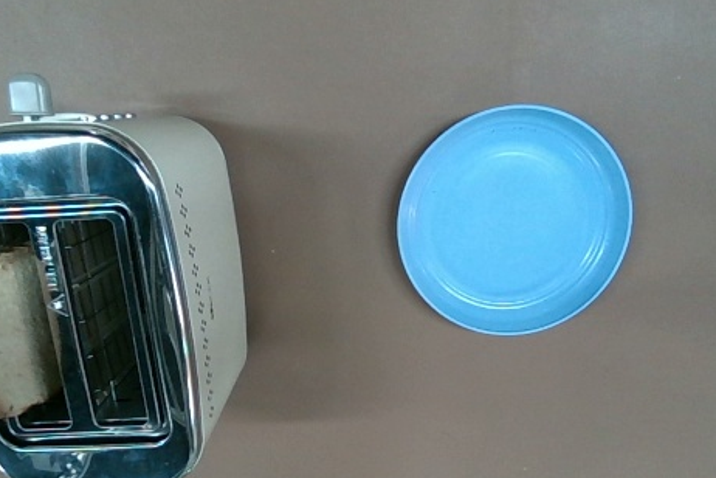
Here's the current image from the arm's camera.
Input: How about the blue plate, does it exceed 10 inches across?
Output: No.
